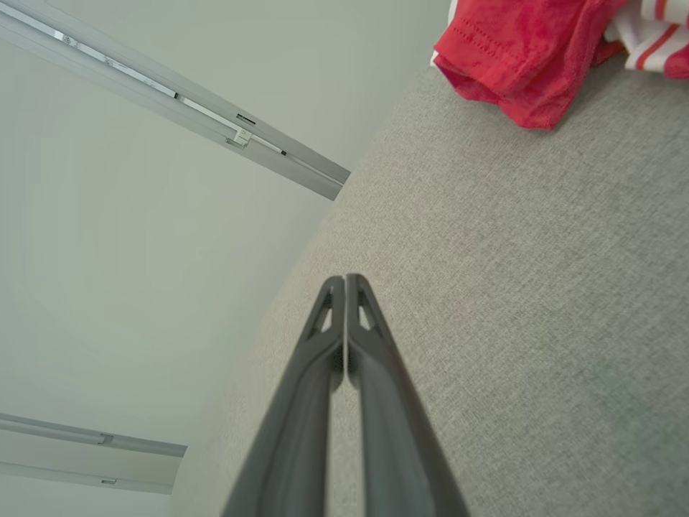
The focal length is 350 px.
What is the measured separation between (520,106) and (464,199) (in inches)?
2.34

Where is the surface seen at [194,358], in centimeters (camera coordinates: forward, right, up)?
(93.0, -40.0, -26.8)

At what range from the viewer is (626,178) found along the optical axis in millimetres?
149

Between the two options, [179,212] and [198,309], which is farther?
[198,309]

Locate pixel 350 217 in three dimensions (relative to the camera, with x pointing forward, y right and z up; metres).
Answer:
(0.364, 0.006, 0.041)

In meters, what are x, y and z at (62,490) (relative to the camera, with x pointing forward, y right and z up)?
(0.890, -0.756, -0.623)

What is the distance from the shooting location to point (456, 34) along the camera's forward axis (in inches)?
7.05

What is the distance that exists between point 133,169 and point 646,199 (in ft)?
2.459

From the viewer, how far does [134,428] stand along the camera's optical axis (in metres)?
1.026

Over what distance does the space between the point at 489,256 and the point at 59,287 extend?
35.30 inches

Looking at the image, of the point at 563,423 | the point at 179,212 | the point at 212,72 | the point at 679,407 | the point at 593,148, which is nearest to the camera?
the point at 679,407

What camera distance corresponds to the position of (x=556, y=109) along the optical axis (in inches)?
7.00

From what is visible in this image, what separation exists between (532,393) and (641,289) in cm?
5.8

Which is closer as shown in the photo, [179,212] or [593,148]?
[593,148]

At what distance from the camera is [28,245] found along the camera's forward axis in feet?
2.229

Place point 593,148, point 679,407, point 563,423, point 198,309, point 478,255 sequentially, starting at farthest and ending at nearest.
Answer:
point 198,309, point 478,255, point 593,148, point 563,423, point 679,407

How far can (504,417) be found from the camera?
156 mm

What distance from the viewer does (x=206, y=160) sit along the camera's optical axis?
2.221 feet

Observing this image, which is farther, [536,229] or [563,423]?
[536,229]

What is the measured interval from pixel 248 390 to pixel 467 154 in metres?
0.354

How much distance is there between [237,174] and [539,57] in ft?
2.047

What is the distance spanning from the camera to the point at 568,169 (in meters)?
0.173

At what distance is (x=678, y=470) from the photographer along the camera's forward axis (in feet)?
0.352
